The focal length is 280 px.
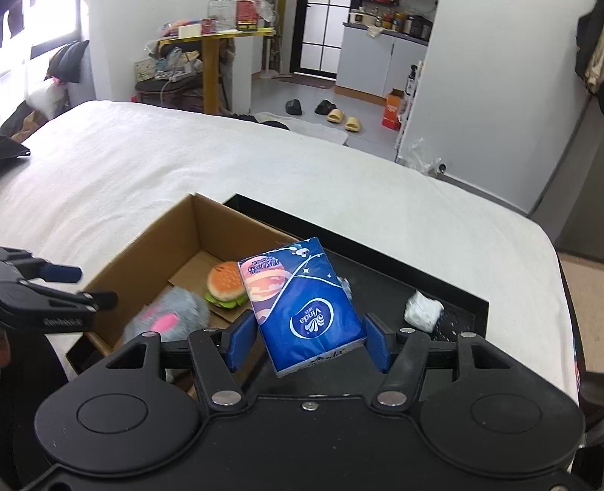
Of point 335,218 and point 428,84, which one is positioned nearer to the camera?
point 335,218

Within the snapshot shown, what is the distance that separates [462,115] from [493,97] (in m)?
0.22

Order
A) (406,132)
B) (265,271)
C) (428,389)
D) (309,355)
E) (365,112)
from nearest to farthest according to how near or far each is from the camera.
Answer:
(309,355) → (265,271) → (428,389) → (406,132) → (365,112)

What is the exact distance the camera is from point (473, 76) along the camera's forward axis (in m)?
1.07

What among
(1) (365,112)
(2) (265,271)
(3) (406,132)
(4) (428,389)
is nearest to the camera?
(2) (265,271)

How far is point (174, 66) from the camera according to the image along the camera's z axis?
122.0 cm

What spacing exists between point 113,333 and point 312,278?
0.896 feet

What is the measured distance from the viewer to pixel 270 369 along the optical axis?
284mm

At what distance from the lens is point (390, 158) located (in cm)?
166.1

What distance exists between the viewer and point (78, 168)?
530mm

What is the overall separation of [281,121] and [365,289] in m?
1.70

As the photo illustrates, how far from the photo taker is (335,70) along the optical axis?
2.75 metres

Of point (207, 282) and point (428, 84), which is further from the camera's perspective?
point (428, 84)

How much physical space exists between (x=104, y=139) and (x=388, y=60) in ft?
7.91

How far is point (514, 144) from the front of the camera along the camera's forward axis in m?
1.17

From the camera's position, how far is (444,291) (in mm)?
354

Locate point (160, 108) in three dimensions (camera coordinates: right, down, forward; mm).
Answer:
(-523, -489, 794)

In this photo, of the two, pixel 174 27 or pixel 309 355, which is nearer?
pixel 309 355

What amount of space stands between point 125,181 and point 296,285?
0.57 m

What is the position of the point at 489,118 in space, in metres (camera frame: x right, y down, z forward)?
(0.957, -0.696, 1.161)

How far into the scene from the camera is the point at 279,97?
7.381 ft

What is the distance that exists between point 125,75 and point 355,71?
79.83 inches

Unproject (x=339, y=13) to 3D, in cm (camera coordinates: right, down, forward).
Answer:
(31.9, -253.9, 224.1)
